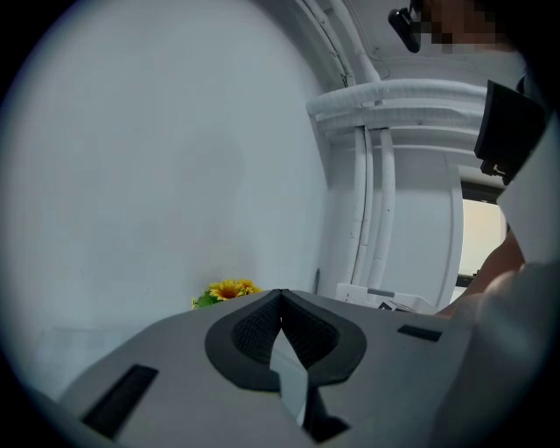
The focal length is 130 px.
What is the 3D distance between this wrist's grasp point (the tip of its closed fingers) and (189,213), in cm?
37.1

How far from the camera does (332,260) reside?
1.12m

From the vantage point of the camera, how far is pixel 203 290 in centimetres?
38.6

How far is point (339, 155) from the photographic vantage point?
44.39 inches

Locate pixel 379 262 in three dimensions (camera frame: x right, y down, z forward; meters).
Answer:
(0.611, 0.232, 0.687)

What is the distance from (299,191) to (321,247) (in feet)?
2.02

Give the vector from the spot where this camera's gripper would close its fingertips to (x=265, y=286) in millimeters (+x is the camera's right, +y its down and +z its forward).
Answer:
(-82, 264, 525)

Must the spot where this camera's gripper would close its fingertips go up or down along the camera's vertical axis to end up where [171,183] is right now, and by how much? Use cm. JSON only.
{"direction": "up", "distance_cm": 16.7}

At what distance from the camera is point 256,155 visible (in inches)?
20.05

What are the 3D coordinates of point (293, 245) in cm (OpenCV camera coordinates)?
(8.2, 12.8, 79.7)

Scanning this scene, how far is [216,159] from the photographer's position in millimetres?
385

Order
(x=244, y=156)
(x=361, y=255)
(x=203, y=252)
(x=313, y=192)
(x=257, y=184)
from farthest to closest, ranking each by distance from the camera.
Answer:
(x=313, y=192)
(x=361, y=255)
(x=257, y=184)
(x=244, y=156)
(x=203, y=252)

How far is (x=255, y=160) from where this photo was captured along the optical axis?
19.94 inches

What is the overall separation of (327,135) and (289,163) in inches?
29.00

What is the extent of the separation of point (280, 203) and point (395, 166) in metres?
1.03

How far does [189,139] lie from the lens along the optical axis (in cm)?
30.6

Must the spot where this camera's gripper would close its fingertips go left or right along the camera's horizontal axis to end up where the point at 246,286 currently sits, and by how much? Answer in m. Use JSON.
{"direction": "left", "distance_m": 0.113}

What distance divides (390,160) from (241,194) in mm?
972

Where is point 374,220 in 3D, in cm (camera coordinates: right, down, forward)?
(74.4, -3.6, 91.8)

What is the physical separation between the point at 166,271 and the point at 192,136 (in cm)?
40.7

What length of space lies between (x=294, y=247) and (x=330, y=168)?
2.823 ft

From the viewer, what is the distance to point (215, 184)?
0.40m

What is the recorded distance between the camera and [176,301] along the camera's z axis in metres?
0.32

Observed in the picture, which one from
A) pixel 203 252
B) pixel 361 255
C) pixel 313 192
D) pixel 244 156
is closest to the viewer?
pixel 203 252

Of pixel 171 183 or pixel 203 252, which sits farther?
pixel 203 252

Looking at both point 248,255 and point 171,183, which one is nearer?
point 171,183

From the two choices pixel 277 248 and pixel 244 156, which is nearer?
pixel 244 156
